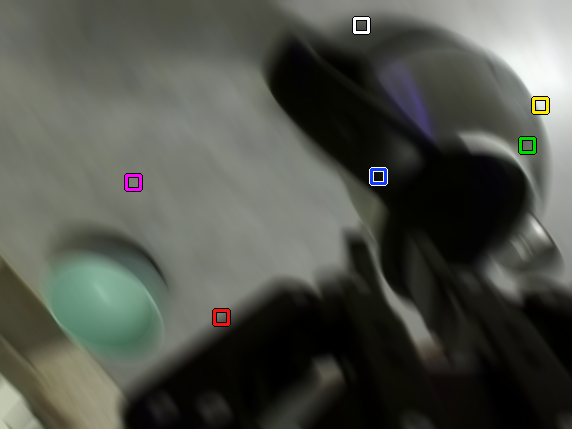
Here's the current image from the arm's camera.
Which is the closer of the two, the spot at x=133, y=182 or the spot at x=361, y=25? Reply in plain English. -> Of the spot at x=133, y=182 and the spot at x=361, y=25, the lower depth value goes to the spot at x=361, y=25.
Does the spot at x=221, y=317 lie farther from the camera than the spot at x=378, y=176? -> yes
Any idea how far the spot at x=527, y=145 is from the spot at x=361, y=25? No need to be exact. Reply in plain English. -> Measured in 3D, the distance from the spot at x=527, y=145 to the spot at x=361, y=25 is 23 cm.
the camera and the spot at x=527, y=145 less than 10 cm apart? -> no
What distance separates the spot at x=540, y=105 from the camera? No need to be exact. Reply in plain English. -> Along the camera's viewing axis, the spot at x=540, y=105 is 41 cm out.
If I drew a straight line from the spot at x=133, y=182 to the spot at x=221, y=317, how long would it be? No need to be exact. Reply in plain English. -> The distance of the spot at x=133, y=182 from the spot at x=221, y=317 is about 22 cm.
